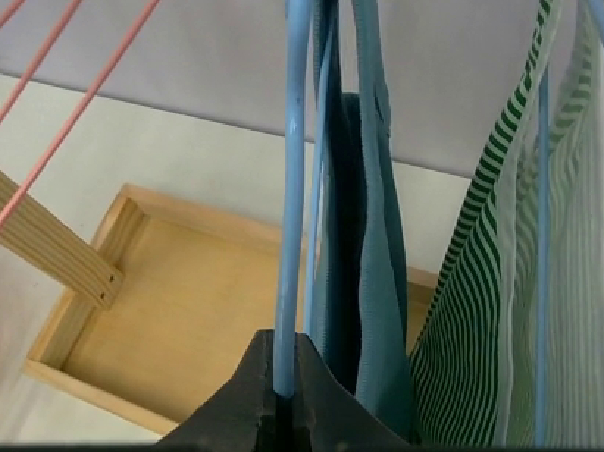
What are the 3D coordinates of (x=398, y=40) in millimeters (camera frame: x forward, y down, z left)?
(518, -162, -85)

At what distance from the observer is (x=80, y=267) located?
0.582 meters

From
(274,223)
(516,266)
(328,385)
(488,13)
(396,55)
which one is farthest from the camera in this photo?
(274,223)

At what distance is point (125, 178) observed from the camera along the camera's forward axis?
73.4 cm

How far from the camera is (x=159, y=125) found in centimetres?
76.4

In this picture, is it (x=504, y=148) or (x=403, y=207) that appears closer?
(x=504, y=148)

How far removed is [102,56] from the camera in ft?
2.356

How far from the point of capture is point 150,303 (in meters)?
0.643

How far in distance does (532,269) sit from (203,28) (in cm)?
44.8

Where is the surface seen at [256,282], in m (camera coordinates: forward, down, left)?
(0.635, 0.063, 0.051)

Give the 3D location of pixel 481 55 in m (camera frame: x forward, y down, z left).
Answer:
(0.498, -0.144, -0.151)

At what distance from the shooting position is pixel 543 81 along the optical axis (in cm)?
25.6

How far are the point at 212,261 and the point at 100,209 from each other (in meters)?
0.174

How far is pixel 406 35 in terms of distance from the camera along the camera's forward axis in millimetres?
509

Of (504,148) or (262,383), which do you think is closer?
(262,383)

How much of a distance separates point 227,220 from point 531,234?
399 mm

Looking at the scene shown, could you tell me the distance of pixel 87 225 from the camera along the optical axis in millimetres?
709

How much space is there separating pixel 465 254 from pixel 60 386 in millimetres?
432

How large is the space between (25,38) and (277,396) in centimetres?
78.6

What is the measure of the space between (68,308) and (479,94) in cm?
46.9

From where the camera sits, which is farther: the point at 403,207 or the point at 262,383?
the point at 403,207

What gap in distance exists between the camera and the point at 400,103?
59.4 cm

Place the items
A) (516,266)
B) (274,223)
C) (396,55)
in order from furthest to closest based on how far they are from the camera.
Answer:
(274,223), (396,55), (516,266)
